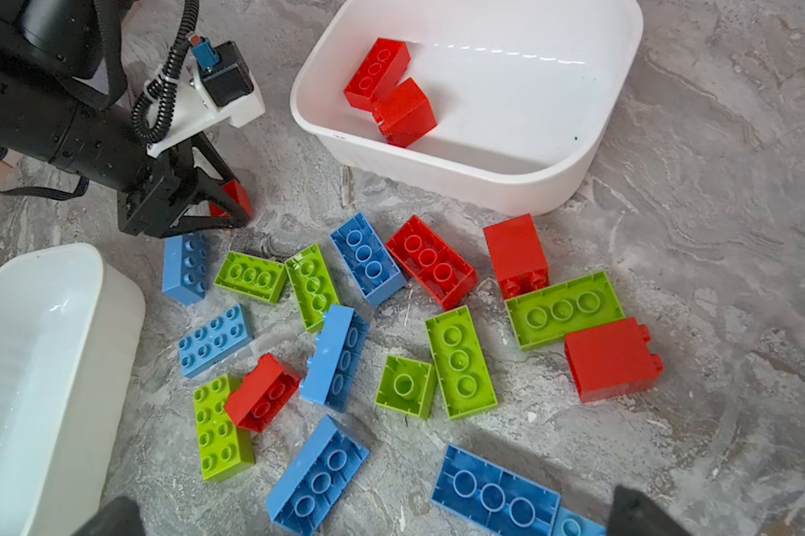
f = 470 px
<question>Is the blue brick near (323, 469)'s width under 2 inches? (yes/no)</question>
<answer>yes</answer>
<question>How far is the green brick near (459, 360) from me, looking through this camera in inches? A rough figure will do.</question>
<answer>12 inches</answer>
